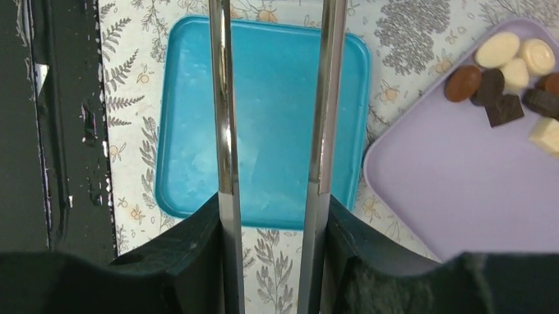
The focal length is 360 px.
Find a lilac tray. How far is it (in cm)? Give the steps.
Location: (484, 196)
Endpoints: (435, 253), (540, 150)
Size in pixels = √((540 − 435)² + (253 − 150)²) = 147 px
True size ≈ 14.3 cm
Distance from the camera = focal length × true size / size in pixels = 360 × 14.3 / 147 = 35.0 cm
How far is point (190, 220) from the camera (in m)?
0.102
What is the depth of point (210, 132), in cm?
33.2
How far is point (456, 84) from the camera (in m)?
0.319
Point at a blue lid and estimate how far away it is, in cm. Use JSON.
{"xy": [276, 48], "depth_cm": 32.9}
